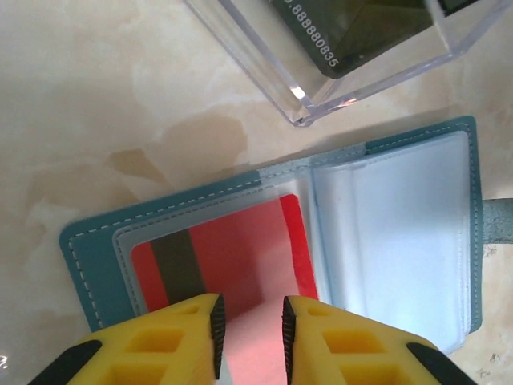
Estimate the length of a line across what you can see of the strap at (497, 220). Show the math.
Actual size ~ 2.1 cm
Endpoints: (497, 199), (497, 243)
Size in the image = 243 - 199 = 44 px
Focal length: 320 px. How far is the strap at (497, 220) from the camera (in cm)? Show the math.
Depth = focal length * actual size / size in the image = 320 * 2.1 / 44 = 15.3 cm
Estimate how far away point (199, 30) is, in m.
0.088
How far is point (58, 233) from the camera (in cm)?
8.1
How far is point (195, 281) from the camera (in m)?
0.096
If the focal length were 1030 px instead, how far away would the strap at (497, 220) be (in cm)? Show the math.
Depth = focal length * actual size / size in the image = 1030 * 2.1 / 44 = 49.2 cm
